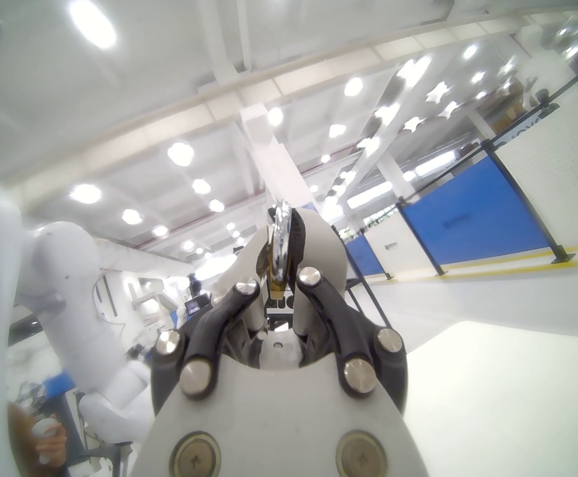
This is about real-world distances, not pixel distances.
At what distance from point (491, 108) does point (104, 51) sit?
7.88m

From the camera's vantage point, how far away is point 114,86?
2.48 metres

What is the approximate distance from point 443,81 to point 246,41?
4144mm

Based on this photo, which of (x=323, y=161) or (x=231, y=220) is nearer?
(x=323, y=161)

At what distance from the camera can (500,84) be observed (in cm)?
495.0

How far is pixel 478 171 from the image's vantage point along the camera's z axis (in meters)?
1.93

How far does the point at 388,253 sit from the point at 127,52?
15.098 ft

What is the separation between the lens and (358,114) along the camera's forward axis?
174.25 inches

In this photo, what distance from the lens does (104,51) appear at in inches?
85.03

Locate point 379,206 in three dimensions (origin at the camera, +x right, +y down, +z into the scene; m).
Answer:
(2.700, -0.662, 6.272)

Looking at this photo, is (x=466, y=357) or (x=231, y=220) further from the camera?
(x=231, y=220)

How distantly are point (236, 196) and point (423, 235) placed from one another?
4.00 meters

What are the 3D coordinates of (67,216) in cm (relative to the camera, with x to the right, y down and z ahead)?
(-375.2, -21.2, 352.3)

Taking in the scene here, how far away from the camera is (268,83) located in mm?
3047

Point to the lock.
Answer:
(279, 254)

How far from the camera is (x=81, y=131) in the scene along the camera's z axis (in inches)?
106.58

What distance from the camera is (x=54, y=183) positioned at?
2.58 m

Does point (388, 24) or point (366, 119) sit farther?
point (366, 119)
